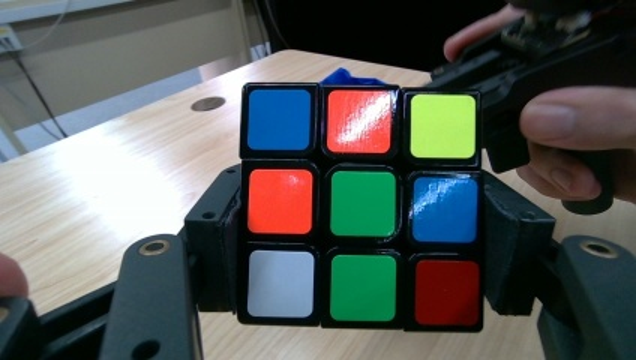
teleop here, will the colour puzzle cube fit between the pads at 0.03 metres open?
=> No
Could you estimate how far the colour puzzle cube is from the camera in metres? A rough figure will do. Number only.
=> 0.08
